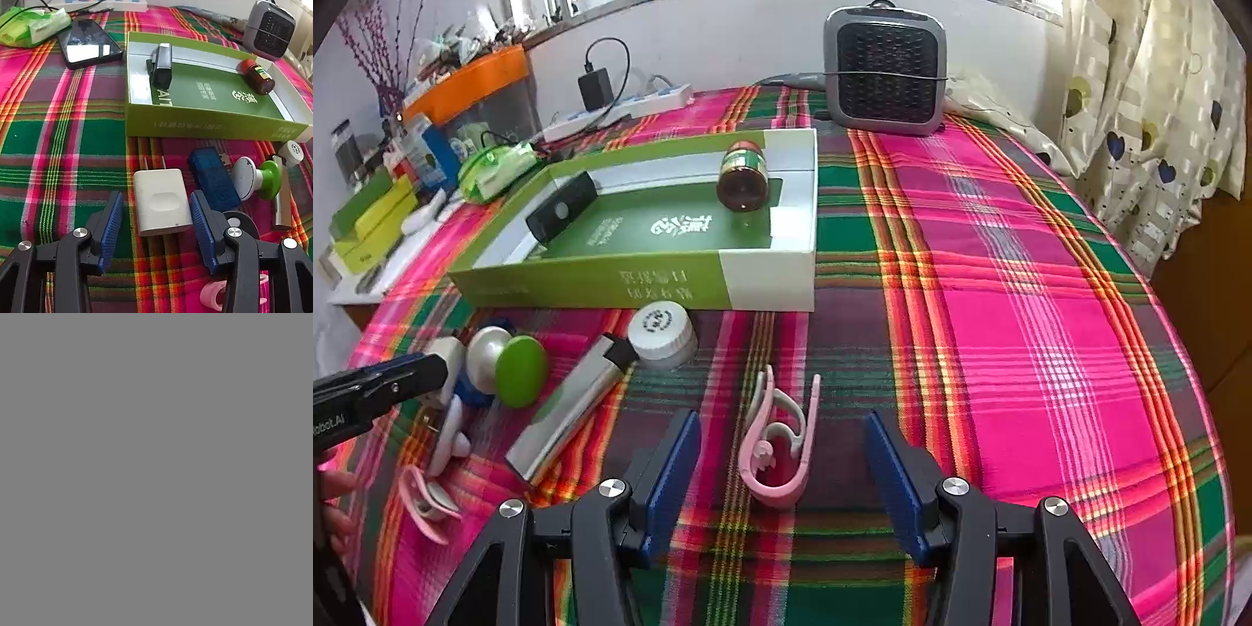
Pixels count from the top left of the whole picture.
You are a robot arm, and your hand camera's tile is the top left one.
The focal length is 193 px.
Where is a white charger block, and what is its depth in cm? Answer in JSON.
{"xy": [162, 202], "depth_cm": 10.9}
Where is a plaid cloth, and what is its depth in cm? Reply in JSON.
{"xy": [31, 152], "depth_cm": 13.1}
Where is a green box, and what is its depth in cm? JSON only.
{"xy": [218, 124], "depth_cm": 15.2}
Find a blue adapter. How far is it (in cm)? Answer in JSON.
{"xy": [213, 180], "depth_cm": 13.0}
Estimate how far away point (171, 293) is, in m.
0.092
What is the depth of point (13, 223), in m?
0.097
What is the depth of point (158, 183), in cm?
11.6
